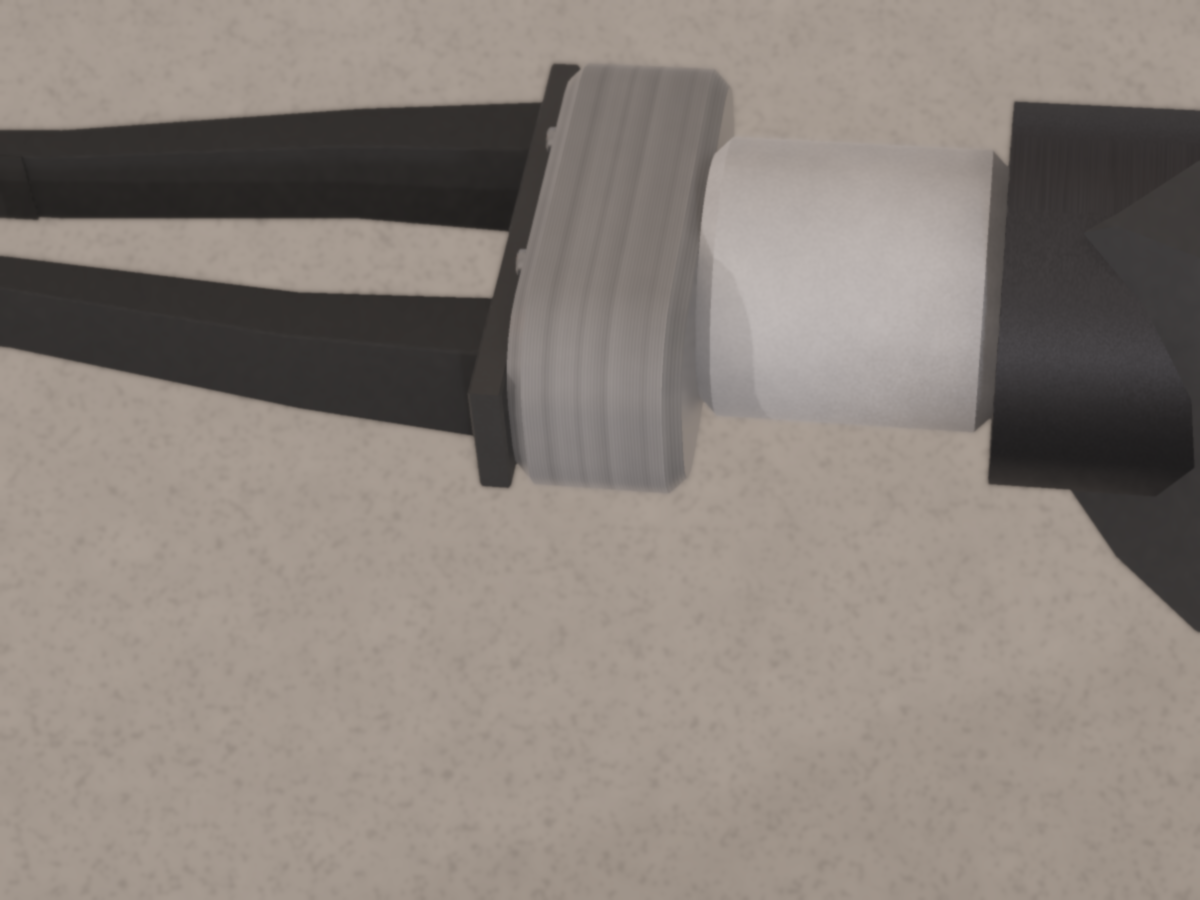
The spot at (x=996, y=145) appears at a camera distance of 2.1 meters.
Measured from the camera, the spot at (x=486, y=266) is 2.0 meters away.
From the spot at (x=1049, y=188) to the spot at (x=481, y=473) it is 0.1 meters.
Seen from the camera, the spot at (x=517, y=96) lies at a depth of 2.1 meters.
